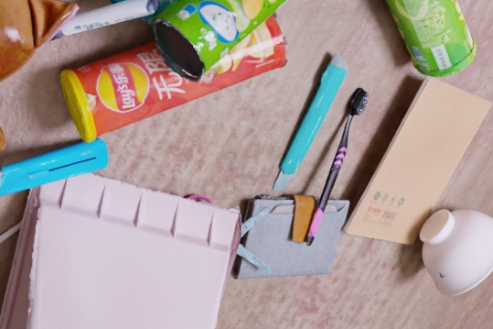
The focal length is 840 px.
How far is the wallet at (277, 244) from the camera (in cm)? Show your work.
Opposite edges: (241, 235), (340, 235)
Actual span ≈ 11.5 cm
Span in pixels = 340 - 241 = 99 px
Distance from the camera = focal length · actual span / span in pixels = 840 · 11.5 / 99 = 97.6 cm
